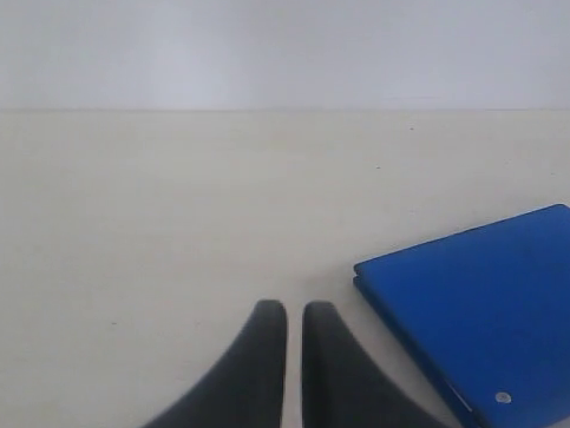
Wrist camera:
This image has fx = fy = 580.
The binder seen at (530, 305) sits 36 centimetres from the camera.
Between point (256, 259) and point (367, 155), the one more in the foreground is point (256, 259).
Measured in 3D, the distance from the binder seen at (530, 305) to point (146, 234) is 30 centimetres.
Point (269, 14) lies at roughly 62 centimetres from the camera.
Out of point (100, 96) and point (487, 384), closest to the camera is point (487, 384).
